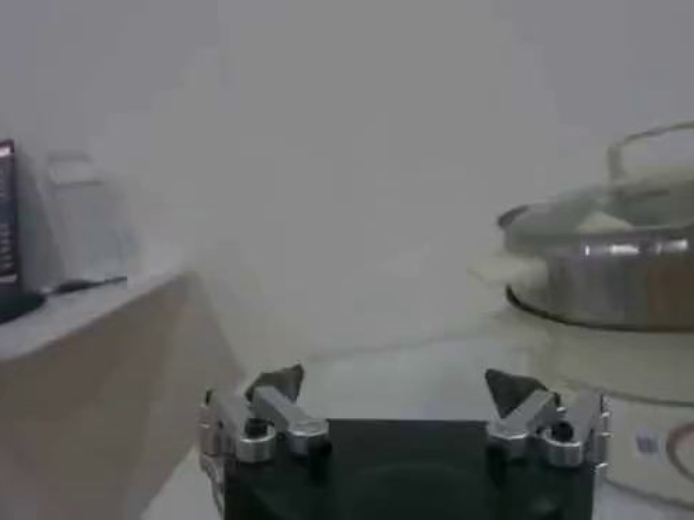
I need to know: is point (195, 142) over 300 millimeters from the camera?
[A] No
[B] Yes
[B] Yes
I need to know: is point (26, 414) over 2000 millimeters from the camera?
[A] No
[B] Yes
[A] No
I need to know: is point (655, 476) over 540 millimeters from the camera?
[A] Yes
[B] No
[B] No
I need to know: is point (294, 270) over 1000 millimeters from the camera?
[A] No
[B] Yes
[A] No
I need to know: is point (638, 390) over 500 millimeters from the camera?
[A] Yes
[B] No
[B] No
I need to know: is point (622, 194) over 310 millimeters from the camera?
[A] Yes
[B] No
[A] Yes
